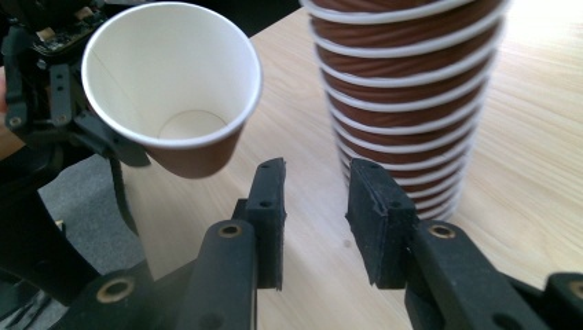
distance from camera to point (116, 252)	1193 millimetres
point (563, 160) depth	234 millimetres
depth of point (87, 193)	1478 millimetres
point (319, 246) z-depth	243 millimetres
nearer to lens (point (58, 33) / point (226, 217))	point (58, 33)
